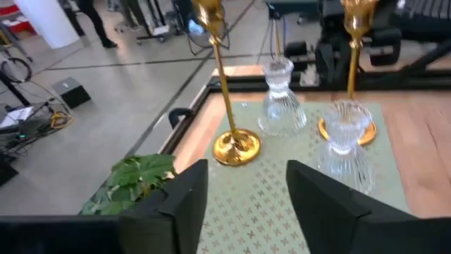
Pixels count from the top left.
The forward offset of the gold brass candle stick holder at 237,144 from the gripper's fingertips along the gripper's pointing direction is 17.7 cm.
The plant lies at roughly 35.9 cm from the camera.
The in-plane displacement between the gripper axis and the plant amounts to 15.1 cm left and 13.7 cm down.
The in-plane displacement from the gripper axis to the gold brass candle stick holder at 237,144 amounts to 0.2 cm right and 6.5 cm down.
